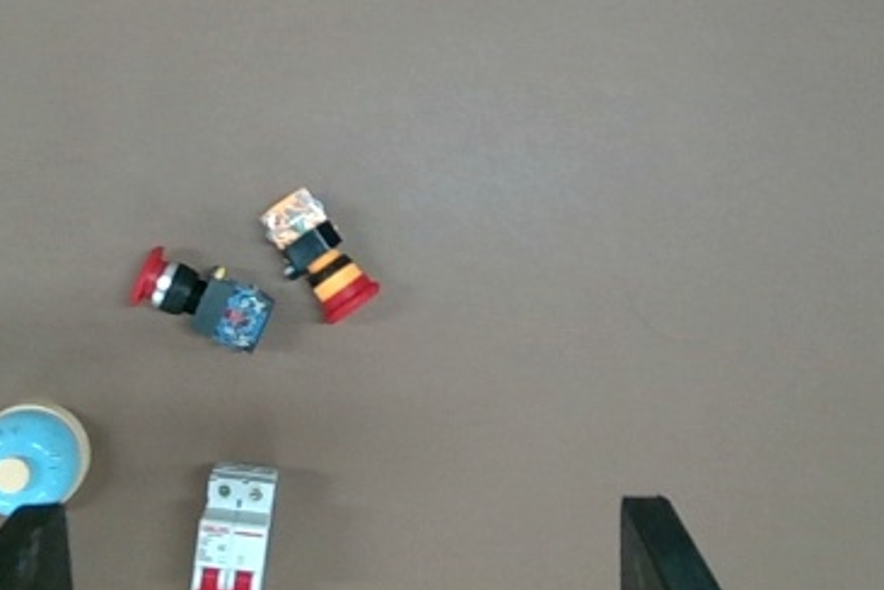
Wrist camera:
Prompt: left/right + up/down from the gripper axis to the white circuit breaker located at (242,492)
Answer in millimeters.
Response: Shift 77 mm left and 156 mm down.

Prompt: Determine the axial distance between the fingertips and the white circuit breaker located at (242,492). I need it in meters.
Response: Still 0.338 m.

